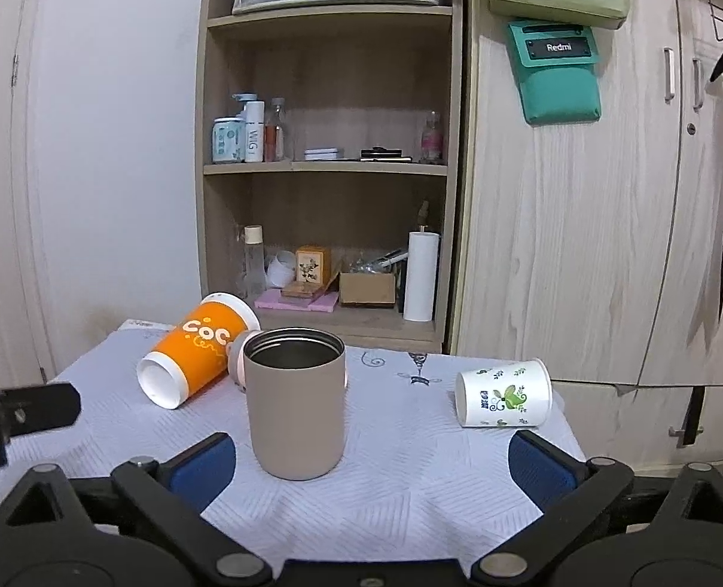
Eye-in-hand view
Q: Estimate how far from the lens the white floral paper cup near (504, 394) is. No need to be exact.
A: The estimated depth of the white floral paper cup near (504, 394) from the camera is 0.40 meters.
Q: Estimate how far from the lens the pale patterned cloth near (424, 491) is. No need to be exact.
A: The estimated depth of the pale patterned cloth near (424, 491) from the camera is 0.33 meters.
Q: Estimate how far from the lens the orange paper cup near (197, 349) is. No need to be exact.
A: The estimated depth of the orange paper cup near (197, 349) from the camera is 0.44 meters.
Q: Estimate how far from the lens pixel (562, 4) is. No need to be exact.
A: The estimated depth of pixel (562, 4) from the camera is 0.52 meters.
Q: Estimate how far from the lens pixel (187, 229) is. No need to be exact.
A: The estimated depth of pixel (187, 229) from the camera is 1.26 meters.
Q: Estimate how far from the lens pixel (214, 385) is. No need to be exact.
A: The estimated depth of pixel (214, 385) from the camera is 0.48 meters.
